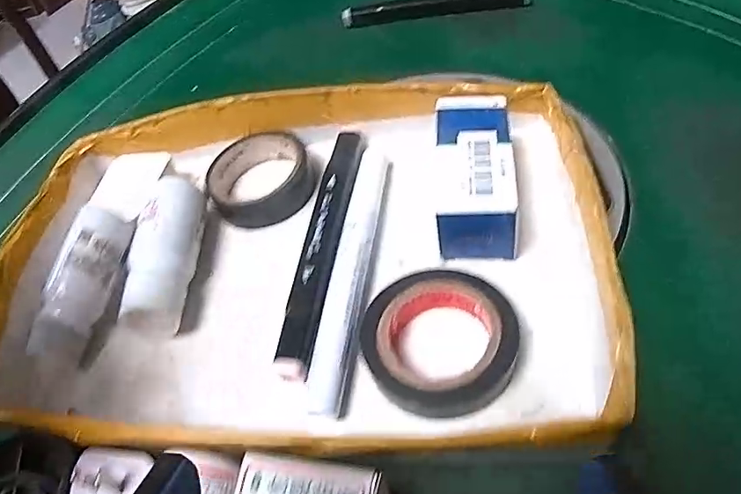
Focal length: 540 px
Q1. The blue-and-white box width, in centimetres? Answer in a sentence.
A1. That'd be about 3.3 cm.

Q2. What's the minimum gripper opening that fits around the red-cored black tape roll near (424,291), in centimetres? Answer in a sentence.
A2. It's about 5.9 cm across.

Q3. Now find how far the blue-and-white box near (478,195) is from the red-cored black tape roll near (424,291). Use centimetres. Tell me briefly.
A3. 4.4 cm

